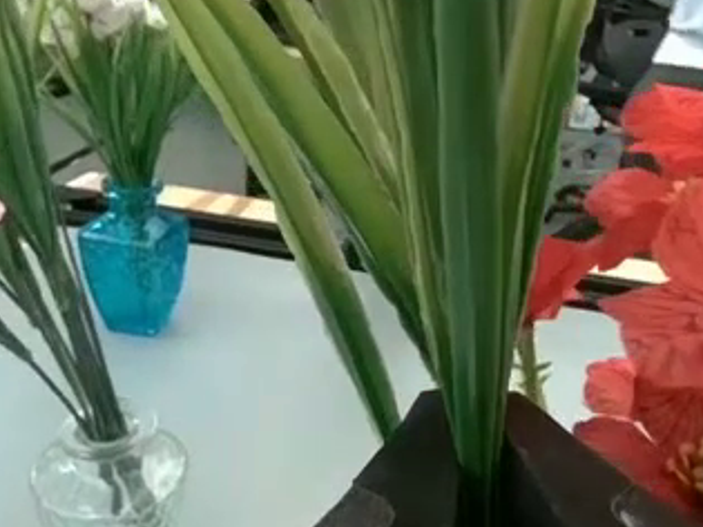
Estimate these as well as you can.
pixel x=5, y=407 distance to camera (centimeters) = 53.1
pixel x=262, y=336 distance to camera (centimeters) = 65.3
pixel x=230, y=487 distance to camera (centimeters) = 47.1
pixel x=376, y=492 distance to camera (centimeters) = 7.3
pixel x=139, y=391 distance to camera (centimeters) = 56.1
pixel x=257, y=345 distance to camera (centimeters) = 63.6
